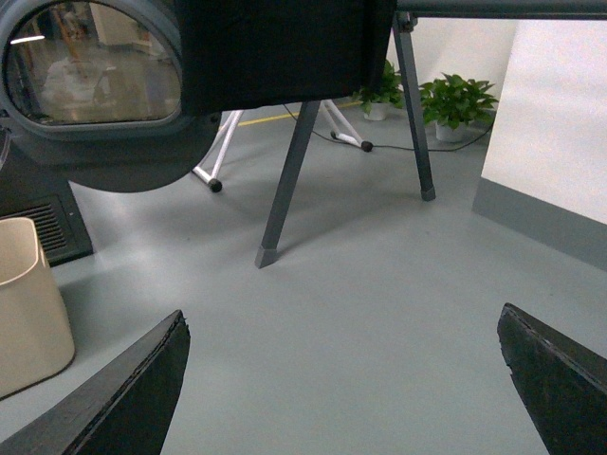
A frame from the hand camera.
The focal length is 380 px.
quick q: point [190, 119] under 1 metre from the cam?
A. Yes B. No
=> A.
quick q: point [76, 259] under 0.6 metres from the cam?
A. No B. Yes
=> A.
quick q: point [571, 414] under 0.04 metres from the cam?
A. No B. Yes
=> A.
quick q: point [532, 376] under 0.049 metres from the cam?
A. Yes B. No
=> B.
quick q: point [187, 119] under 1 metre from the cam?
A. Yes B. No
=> A.
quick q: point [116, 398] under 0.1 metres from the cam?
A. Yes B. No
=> A.
